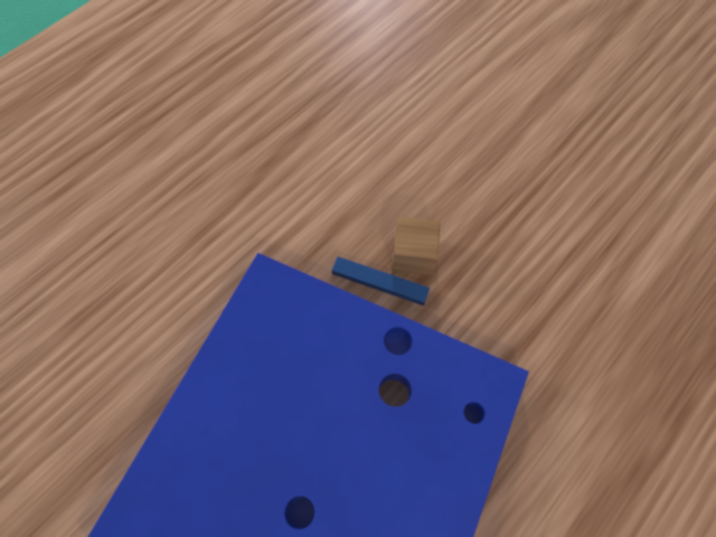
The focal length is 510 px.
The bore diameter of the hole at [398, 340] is 2 cm.
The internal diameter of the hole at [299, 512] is 2 cm.
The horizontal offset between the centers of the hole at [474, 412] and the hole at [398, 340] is 7 cm.
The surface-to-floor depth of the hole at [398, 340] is 1 cm.
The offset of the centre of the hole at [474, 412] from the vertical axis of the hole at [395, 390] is 5 cm.
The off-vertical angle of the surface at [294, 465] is 90°.
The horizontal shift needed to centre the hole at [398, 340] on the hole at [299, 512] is 12 cm.
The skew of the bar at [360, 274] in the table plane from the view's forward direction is 70°.
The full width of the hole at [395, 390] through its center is 2 cm.
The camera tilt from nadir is 23°.
